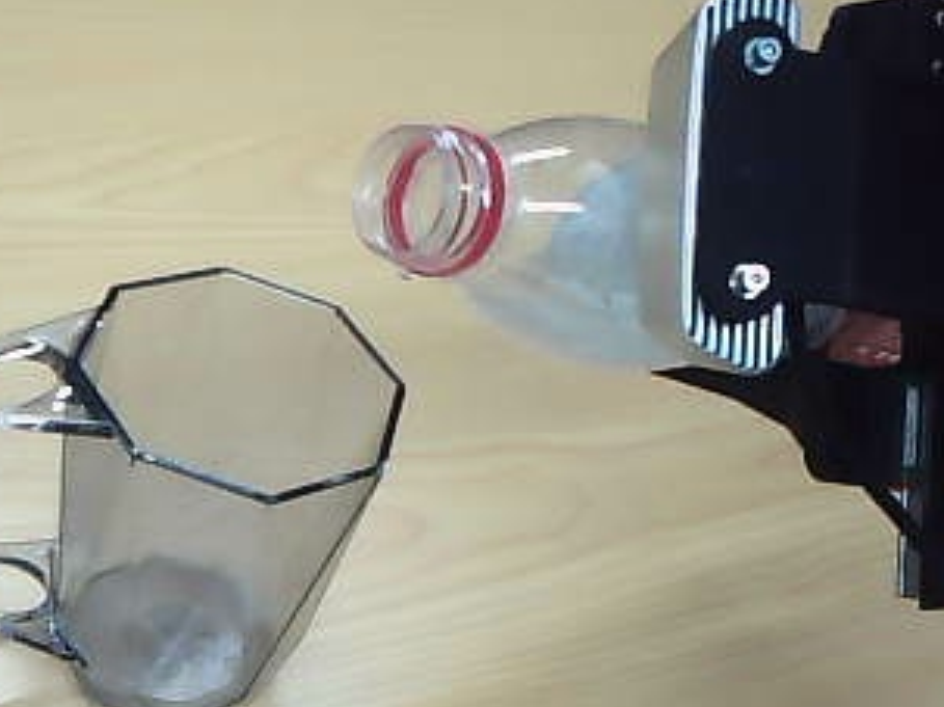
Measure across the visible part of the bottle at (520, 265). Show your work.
Real size ≈ 4.8 cm
Opposite edges: (514, 130), (524, 339)
Size in pixels = √((524 − 514)² + (339 − 130)²) = 209 px
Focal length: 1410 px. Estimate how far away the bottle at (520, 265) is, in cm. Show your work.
Distance from the camera = focal length × real size ÷ size in pixels = 1410 × 4.8 ÷ 209 = 32.4 cm
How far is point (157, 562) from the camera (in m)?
0.33
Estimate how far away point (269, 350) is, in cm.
37.1
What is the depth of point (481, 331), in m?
0.55
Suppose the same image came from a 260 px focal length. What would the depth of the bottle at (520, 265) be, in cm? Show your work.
Distance from the camera = focal length × real size ÷ size in pixels = 260 × 4.8 ÷ 209 = 6.0 cm
